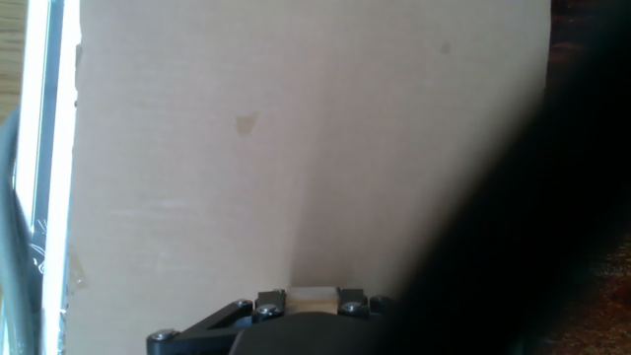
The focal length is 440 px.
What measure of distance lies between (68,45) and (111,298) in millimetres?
158

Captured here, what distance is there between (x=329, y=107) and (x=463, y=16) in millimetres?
102

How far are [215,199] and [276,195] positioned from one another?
0.038m

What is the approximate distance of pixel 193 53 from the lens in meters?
0.276

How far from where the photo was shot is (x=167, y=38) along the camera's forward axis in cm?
27.6

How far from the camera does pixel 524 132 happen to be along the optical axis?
284 mm

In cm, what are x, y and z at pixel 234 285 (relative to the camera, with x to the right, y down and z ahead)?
(-5.3, 7.0, 28.0)

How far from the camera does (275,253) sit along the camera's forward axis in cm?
28.0

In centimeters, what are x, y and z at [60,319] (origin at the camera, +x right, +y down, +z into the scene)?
(-16.0, 9.1, 27.8)

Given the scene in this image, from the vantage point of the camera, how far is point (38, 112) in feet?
0.908

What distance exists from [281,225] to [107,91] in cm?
13.5

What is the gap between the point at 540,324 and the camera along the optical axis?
0.286m

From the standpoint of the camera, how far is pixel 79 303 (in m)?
0.278

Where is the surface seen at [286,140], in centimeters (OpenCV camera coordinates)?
(-2.0, -2.1, 27.9)

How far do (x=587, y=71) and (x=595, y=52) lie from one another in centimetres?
1.3

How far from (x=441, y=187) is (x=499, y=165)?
4.0 centimetres

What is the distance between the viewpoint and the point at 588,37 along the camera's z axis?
0.937ft

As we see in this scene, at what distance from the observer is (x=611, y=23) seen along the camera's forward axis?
287mm
